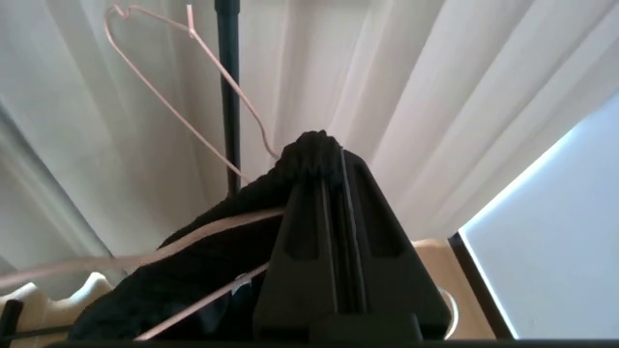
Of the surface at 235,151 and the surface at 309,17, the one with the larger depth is the surface at 309,17.
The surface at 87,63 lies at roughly 552 millimeters from the camera.
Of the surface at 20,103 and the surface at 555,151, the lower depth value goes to the surface at 20,103.
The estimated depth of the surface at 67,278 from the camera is 1088 millimeters.
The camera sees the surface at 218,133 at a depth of 733 millimeters.
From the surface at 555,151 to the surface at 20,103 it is 1428 millimeters.
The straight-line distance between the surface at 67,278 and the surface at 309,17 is 1190 millimeters.
